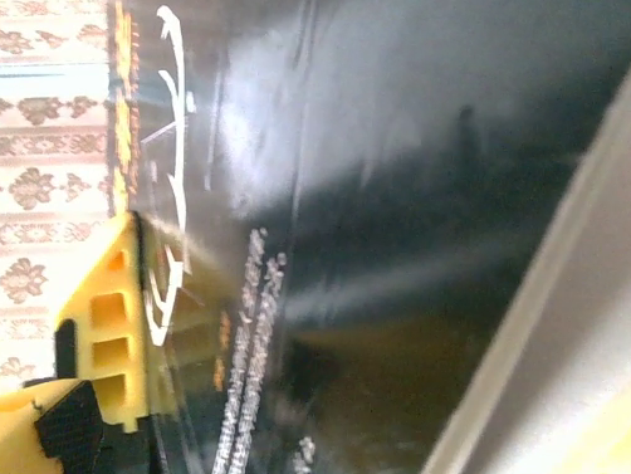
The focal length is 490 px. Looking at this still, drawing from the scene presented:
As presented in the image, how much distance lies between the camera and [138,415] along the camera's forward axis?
15.3cm

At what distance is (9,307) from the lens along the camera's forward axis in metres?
0.719

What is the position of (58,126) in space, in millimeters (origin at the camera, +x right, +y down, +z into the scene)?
(-409, -176, 773)

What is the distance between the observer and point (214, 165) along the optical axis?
0.265ft

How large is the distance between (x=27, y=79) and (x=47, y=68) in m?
0.038

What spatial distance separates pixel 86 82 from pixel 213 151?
79.5 centimetres

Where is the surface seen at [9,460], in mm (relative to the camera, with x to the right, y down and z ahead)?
(-43, 32, 72)

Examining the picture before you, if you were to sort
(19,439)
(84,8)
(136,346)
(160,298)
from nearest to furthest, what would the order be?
(19,439)
(160,298)
(136,346)
(84,8)

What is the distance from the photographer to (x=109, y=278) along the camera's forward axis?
15.0cm

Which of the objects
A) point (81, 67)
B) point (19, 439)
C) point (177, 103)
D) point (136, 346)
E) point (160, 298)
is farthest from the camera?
point (81, 67)

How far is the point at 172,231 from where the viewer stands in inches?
4.51

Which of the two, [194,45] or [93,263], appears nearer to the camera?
[194,45]

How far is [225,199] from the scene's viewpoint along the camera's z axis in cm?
7.8

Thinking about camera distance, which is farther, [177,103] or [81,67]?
[81,67]

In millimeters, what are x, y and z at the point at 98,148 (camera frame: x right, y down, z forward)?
(-340, -138, 766)

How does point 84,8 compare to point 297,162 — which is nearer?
point 297,162

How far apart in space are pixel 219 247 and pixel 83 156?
0.774m

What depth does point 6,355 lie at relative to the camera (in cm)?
70.4

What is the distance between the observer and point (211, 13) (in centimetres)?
7.7

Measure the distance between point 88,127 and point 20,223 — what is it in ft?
0.582

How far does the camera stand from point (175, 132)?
0.103m
